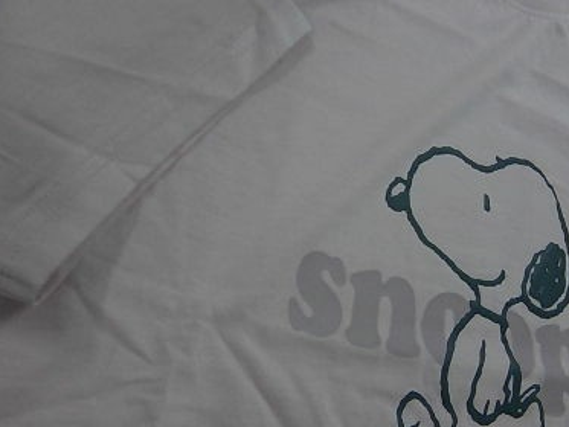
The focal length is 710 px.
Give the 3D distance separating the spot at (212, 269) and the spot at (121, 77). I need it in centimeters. 8.2
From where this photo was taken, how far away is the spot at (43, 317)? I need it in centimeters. 24.0
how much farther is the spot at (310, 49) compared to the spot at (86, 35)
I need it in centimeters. 5.2
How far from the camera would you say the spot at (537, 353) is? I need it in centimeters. 35.3
